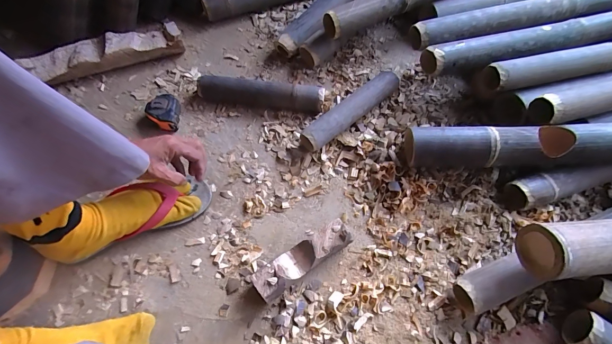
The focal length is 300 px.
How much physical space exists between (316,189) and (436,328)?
0.283 m

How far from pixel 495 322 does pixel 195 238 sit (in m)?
0.481

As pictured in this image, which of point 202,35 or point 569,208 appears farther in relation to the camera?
point 202,35

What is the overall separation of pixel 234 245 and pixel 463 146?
0.402 meters

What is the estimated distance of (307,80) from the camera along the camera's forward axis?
0.663 meters

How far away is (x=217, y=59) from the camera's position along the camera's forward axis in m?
0.688

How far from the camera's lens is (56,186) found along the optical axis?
12.14 inches

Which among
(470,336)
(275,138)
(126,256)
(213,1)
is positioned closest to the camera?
(470,336)

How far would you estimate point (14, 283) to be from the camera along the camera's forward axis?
425 mm

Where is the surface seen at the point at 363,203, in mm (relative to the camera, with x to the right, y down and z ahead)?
(103, 55, 537)

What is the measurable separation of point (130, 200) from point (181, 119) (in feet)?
0.657

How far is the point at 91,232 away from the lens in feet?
1.400

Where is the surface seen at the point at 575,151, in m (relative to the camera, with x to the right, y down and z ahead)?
(0.418, -0.032, 0.452)

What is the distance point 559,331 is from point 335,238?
1.153ft

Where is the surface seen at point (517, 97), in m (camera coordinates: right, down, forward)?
(0.388, -0.136, 0.535)

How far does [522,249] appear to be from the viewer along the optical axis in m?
0.402

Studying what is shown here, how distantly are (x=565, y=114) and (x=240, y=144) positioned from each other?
0.557m

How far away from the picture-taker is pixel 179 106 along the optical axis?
23.63 inches

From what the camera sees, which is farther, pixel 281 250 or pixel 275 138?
pixel 275 138

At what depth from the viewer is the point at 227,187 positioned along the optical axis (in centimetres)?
54.7

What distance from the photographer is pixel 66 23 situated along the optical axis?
622mm

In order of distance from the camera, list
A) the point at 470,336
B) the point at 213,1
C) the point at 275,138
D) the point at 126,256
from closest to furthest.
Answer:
the point at 470,336 < the point at 126,256 < the point at 275,138 < the point at 213,1

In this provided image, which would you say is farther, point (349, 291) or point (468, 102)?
point (468, 102)
